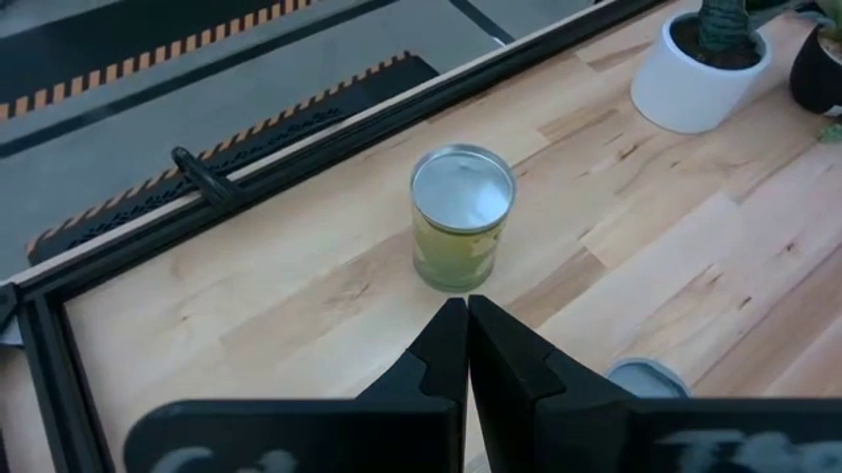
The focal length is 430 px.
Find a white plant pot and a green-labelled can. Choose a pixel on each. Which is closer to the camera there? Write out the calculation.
White plant pot: at (688, 93), depth ≈ 39.7 cm
Green-labelled can: at (463, 178), depth ≈ 27.8 cm
Comparison: 27.8 < 39.7
Closer: green-labelled can
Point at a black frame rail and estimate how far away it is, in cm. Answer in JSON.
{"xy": [42, 291], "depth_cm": 31.7}
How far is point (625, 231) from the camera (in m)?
0.37
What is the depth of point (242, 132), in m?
1.56
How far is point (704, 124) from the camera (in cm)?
42.2
